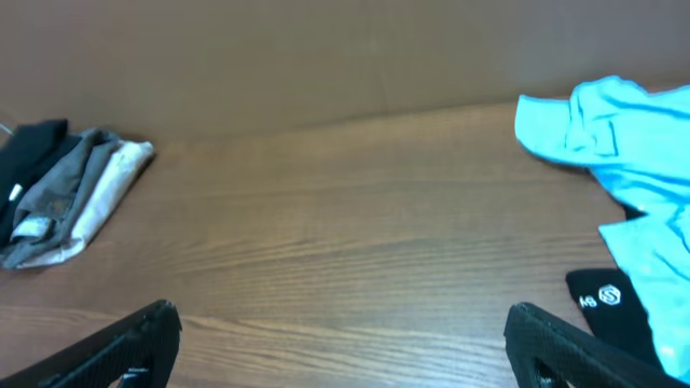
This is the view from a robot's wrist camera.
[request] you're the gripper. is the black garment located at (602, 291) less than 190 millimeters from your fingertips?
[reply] no
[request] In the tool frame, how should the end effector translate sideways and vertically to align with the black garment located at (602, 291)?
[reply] right: 260 millimeters and down: 163 millimeters
